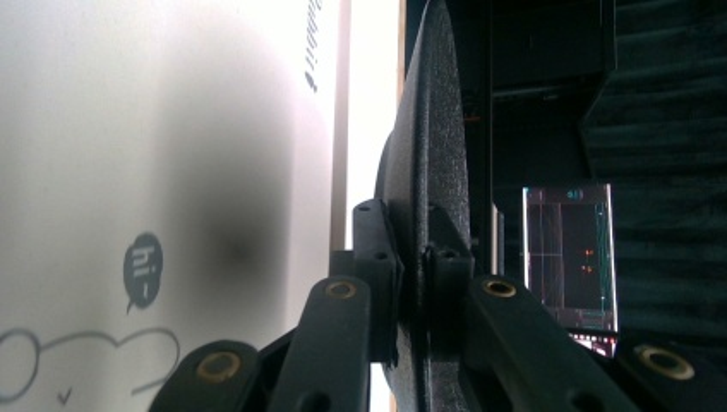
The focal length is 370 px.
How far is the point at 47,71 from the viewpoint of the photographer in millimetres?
128

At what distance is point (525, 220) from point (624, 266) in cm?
59.8

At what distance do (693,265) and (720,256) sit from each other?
109 mm

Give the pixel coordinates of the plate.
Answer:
(434, 172)

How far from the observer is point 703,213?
5.476ft

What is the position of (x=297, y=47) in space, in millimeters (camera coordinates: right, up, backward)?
(-48, 119, -276)

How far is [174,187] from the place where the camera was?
6.87 inches

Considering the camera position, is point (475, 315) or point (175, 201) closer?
point (475, 315)

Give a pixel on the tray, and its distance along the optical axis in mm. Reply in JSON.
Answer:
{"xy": [110, 136], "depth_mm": 147}

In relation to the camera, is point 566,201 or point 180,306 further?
point 566,201

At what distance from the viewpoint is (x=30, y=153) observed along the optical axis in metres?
0.123

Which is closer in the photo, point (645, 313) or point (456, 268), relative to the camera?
point (456, 268)

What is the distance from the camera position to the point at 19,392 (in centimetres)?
12.0

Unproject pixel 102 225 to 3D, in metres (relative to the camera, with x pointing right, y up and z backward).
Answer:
(-0.101, -0.007, -0.144)

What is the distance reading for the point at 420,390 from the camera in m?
0.081

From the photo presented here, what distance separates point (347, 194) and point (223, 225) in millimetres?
149

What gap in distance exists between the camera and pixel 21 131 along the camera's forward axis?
0.397 ft

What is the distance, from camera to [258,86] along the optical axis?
0.766 ft

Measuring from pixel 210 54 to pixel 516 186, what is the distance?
1.601 metres
